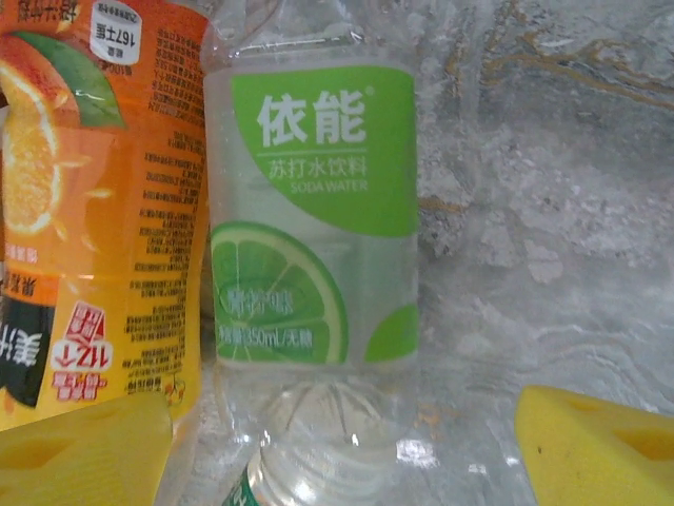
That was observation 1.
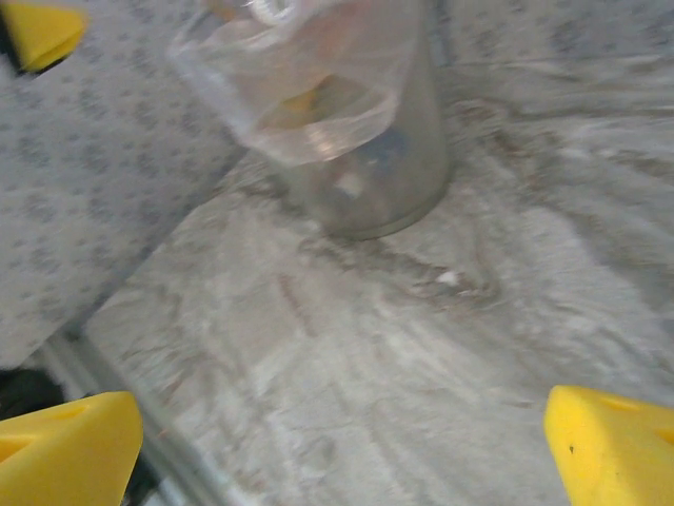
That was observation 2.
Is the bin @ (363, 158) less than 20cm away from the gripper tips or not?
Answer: nope
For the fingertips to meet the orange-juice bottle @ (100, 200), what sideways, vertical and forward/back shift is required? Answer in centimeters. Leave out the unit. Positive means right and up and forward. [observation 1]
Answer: -6.2, 3.9, 3.2
